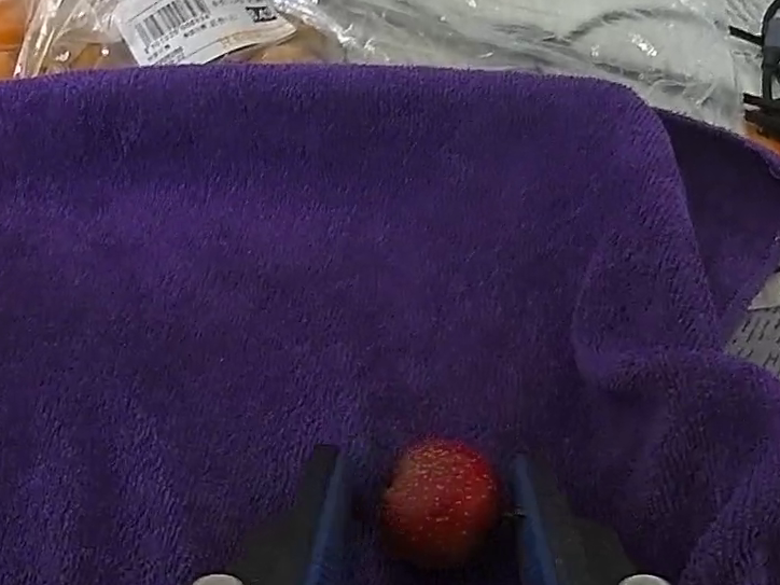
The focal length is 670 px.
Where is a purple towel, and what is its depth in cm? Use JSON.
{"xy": [54, 334], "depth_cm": 15.1}
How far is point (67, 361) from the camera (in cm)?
14.6
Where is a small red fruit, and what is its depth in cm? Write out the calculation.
Pixel: (444, 495)
Edge pixels: (417, 565), (465, 445)
Size in pixels = √((465 − 417)² + (565 − 445)²) = 129 px
Real size ≈ 2.3 cm
Depth = focal length × real size / size in pixels = 670 × 2.3 / 129 = 11.9 cm
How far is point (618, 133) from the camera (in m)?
0.153
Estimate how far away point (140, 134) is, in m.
0.169
